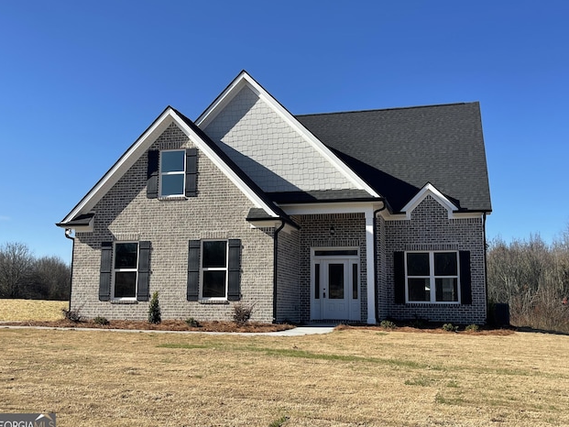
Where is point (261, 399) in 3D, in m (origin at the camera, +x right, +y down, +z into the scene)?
(-0.27, 2.15, 6.53)

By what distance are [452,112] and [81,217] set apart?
14.8 meters

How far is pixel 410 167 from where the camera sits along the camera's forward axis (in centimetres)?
2088

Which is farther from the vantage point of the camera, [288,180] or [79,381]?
[288,180]

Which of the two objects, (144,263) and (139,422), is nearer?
(139,422)

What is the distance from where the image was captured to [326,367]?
8.85m

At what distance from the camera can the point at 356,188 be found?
1802 cm

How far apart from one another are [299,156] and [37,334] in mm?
9808

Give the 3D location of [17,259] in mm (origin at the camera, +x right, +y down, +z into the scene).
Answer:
(-28809, 4997, 60914)

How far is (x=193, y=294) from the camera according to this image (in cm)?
1709

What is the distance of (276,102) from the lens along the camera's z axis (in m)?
19.5

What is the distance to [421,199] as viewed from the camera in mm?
19373

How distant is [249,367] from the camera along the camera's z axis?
8.68m

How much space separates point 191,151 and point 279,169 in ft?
10.3

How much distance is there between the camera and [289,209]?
18282 millimetres

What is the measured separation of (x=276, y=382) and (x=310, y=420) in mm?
1938

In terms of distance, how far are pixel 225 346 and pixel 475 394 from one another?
553 centimetres

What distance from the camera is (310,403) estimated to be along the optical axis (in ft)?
20.8

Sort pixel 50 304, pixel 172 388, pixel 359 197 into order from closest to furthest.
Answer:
1. pixel 172 388
2. pixel 359 197
3. pixel 50 304

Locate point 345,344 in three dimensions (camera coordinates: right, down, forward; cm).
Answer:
(133, 284, 1226)

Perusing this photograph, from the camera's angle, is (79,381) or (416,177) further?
(416,177)

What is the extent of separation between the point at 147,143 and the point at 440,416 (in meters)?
14.6

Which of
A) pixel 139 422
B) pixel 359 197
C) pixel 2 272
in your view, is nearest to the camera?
pixel 139 422
